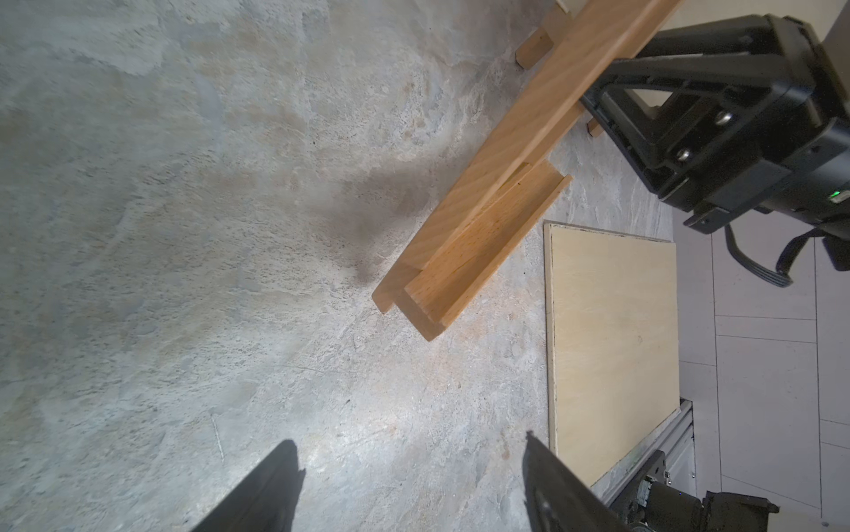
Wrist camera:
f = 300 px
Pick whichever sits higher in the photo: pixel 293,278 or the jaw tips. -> Pixel 293,278 is higher in the photo.
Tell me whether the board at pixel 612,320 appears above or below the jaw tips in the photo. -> The board at pixel 612,320 appears above the jaw tips in the photo.
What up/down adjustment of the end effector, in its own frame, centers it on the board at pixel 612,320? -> The gripper's vertical error to the board at pixel 612,320, expressed in its own frame, is 14.4 centimetres down.
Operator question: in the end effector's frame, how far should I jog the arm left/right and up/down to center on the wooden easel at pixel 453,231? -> Go 1.8 centimetres to the right and 4.5 centimetres up.
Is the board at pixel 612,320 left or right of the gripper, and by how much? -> Estimate: 27.6 centimetres to the right.
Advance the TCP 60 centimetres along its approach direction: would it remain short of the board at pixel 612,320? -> No.
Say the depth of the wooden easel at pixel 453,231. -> Close to 13.5 centimetres.
